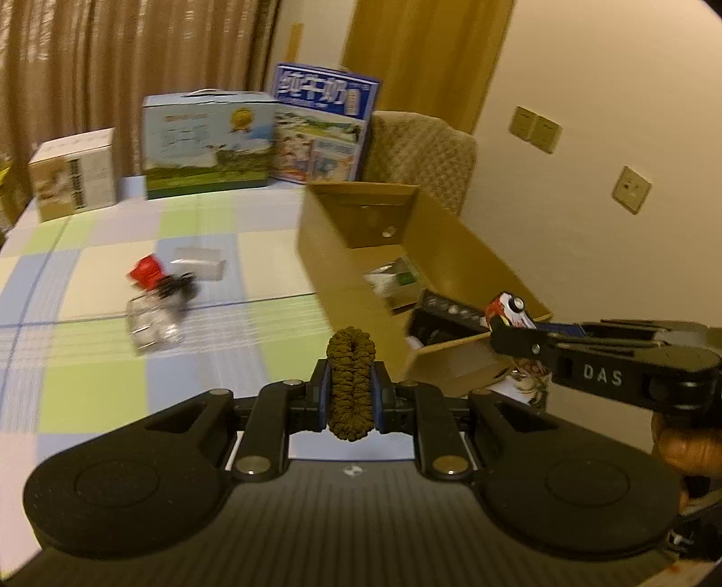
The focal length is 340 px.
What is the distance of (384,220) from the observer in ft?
1.947

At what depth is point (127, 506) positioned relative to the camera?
4.0 centimetres

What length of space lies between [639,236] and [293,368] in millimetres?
798

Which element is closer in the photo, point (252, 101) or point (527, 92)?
point (252, 101)

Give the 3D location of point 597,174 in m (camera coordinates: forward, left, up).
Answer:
(0.647, -0.610, 0.284)

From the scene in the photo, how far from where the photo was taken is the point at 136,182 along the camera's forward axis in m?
0.635

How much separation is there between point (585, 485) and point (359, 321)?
31.5cm

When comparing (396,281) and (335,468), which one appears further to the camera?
(396,281)

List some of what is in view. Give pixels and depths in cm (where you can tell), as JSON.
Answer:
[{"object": "brown scrunchie", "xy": [351, 384], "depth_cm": 14.1}, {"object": "blue milk carton", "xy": [323, 124], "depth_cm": 67.0}, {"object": "clear case", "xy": [199, 264]}, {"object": "box", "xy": [330, 271], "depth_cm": 42.3}, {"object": "clear jar", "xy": [151, 325]}, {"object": "checked tablecloth", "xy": [253, 271], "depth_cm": 50.5}]

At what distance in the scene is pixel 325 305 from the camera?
457 mm

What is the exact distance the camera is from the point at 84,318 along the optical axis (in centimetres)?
35.1

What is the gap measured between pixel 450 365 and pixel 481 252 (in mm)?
215

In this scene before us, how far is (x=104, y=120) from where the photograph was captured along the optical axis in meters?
1.050

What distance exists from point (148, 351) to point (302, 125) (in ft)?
1.833

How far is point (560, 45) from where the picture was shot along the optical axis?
61.4 centimetres

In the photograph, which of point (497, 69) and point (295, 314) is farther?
point (497, 69)

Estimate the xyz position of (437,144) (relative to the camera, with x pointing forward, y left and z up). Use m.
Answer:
(0.900, -0.245, 0.416)

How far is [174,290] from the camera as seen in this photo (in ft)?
1.280
